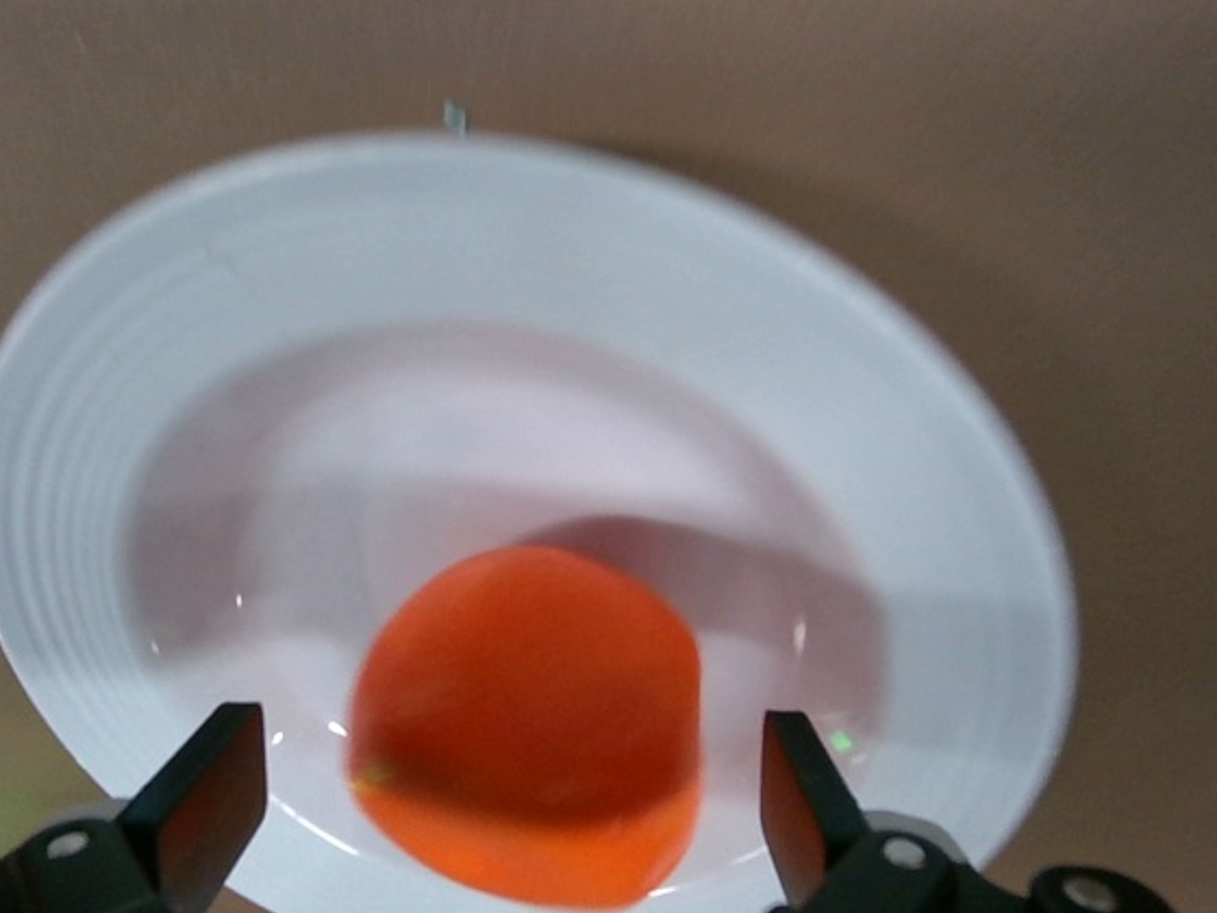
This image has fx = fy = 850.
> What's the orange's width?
7cm, roughly.
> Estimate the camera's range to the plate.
I'd say 15cm.
